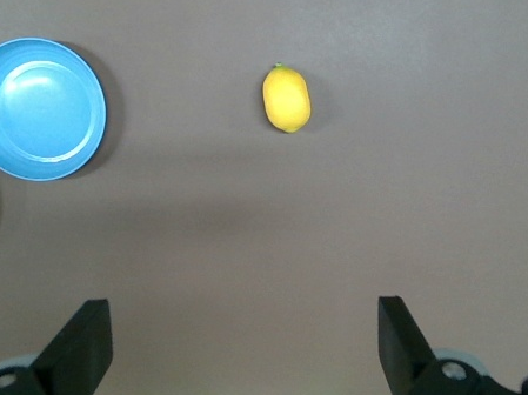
False or true: the yellow lemon is not smaller than the blue plate near (33, 95) in real life? False.
Which would be easier to squeeze onto a nearly full shelf, the blue plate near (33, 95) or the yellow lemon? The yellow lemon.
If this photo were flipped top-to-bottom, on which side of centre would the blue plate near (33, 95) be: left or right? Left.
Between the blue plate near (33, 95) and the image centre, which has the larger pixel x-coordinate, the object or the centre? The centre.
